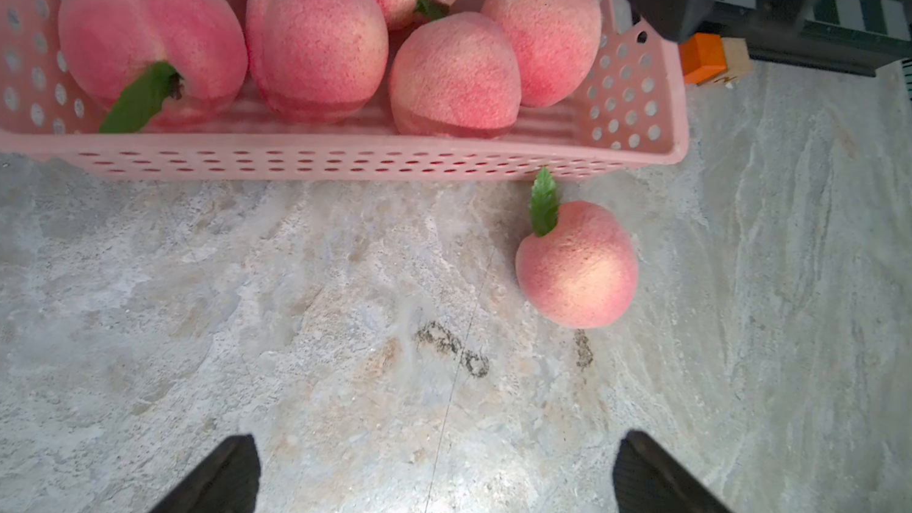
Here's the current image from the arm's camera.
the peach seen at [544, 8] left or right of hand = Right
end effector to the peach seen at [544, 8] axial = 20 centimeters
side shift to align with the pink basket seen at [16, 105] = Left by 16 centimeters
tool tip to the pink basket seen at [16, 105] along axis = 9 centimeters
Cam-frame fingertip up/down to face the pink basket seen at [16, 105] = Up
